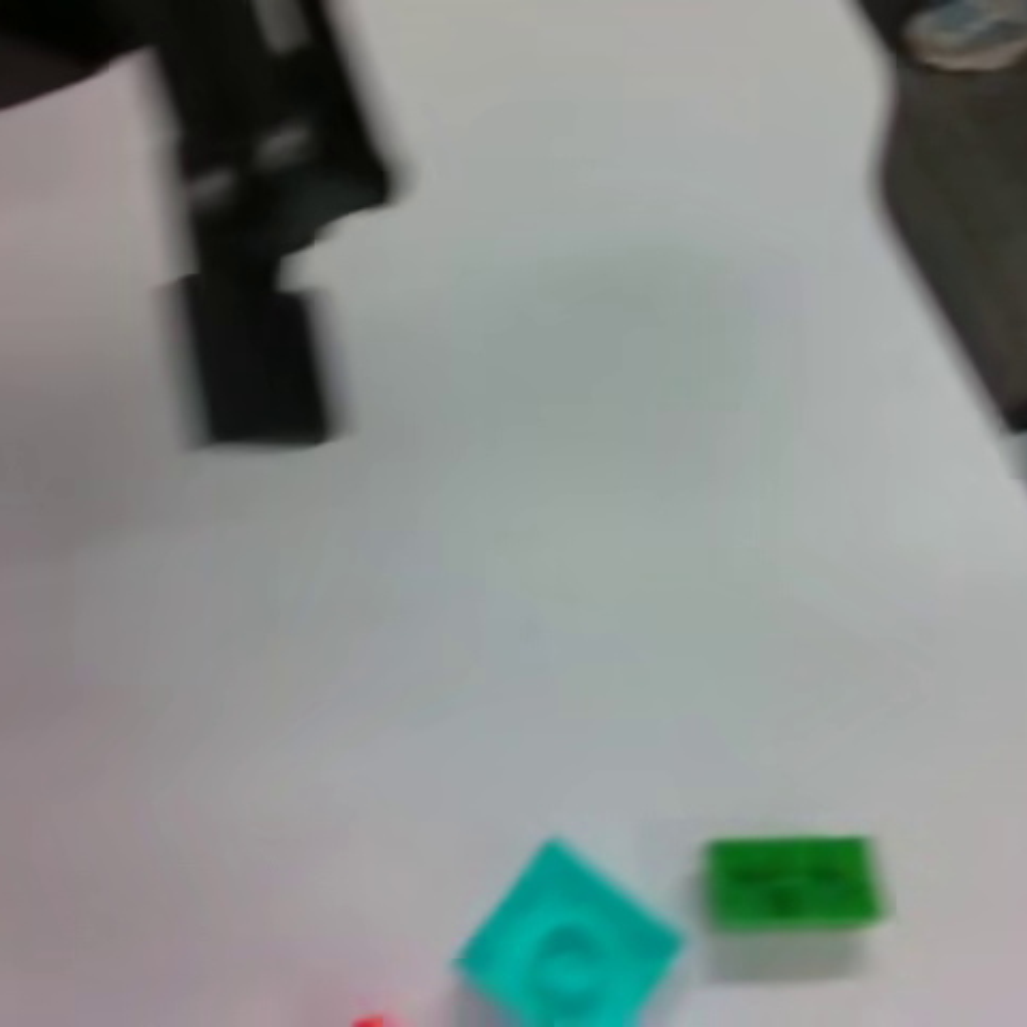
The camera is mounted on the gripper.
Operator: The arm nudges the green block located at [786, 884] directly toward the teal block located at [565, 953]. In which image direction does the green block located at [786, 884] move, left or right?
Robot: left
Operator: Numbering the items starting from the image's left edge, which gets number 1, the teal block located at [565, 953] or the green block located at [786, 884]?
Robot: the teal block
